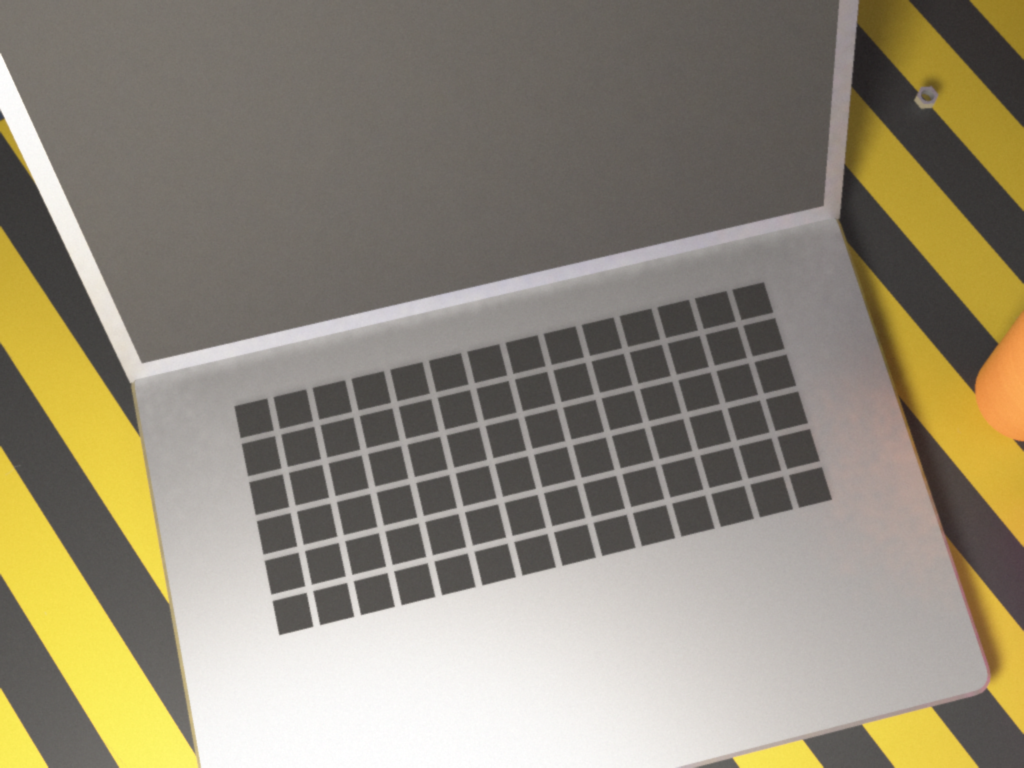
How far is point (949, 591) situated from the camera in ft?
2.045

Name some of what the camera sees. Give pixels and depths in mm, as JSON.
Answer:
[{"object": "nut", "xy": [928, 92], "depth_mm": 703}]

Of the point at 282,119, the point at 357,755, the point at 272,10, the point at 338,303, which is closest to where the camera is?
the point at 272,10

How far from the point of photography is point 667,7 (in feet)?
1.856

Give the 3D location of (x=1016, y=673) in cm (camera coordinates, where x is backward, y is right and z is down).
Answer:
(-62.5, 23.2, 13.3)

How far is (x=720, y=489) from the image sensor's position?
0.636 meters

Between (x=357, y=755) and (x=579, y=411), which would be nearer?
(x=357, y=755)

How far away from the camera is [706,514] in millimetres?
632

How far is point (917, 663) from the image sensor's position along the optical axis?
0.614 m

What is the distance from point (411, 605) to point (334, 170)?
0.654ft

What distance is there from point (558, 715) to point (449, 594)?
0.240ft

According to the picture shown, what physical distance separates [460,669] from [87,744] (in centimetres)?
17.3

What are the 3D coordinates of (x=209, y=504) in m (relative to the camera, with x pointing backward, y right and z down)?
(-0.635, -0.141, 0.056)

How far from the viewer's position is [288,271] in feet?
2.046

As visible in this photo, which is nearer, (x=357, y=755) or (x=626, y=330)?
(x=357, y=755)

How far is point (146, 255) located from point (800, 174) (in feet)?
1.004

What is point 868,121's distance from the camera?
70.1 centimetres

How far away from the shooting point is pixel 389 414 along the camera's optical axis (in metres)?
0.646
